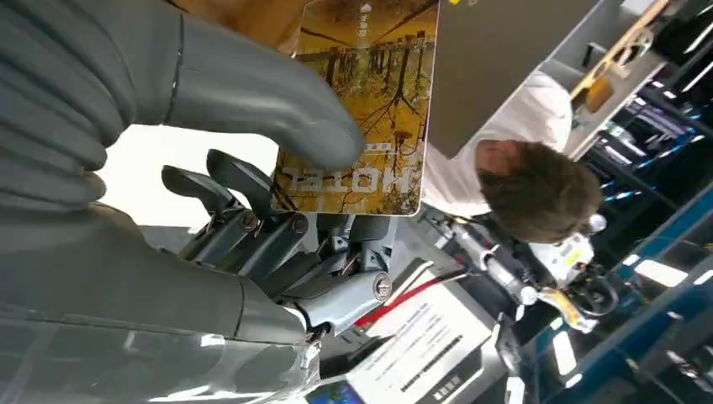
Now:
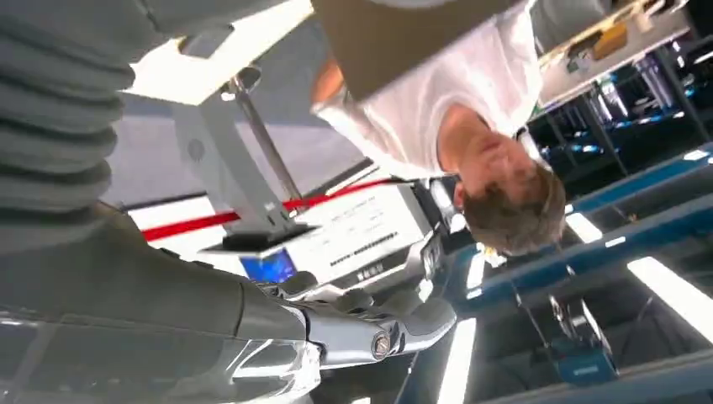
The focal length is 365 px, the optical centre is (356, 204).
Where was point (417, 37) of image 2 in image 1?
[482, 96]
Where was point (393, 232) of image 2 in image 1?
[458, 336]
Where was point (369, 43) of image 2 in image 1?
[444, 113]
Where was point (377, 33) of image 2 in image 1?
[449, 105]
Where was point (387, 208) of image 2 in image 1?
[442, 312]
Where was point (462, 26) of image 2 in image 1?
[515, 77]
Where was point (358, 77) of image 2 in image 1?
[445, 138]
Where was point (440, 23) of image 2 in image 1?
[496, 81]
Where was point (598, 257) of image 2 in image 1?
[695, 299]
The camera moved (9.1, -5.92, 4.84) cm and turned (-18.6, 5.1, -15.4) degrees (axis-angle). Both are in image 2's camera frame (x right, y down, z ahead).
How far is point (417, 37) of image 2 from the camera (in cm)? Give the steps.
Match in image 1: (482, 96)
Lens distortion: small
With the camera's turn undone = (482, 96) rotated by (18.6, -5.1, 15.4) degrees = (506, -4)
Parallax in x = 506 - 417 = 89 px
Pixels from centre = 506 - 356 = 150 px
Depth = (focal length * move right - pixels from centre * move ahead) / parallax = (365 * 9.1 - 150 * 4.84) / 89 = (3321.5 - 726) / 89 = 2595.5 / 89 = 29.2 cm
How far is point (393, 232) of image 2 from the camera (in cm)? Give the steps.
Match in image 1: (458, 336)
Lens distortion: small
With the camera's turn undone = (458, 336) rotated by (18.6, -5.1, 15.4) degrees = (398, 228)
Parallax in x = 398 - 393 = 5 px, too small to triangulate
Depth by eye: about 622.1 cm
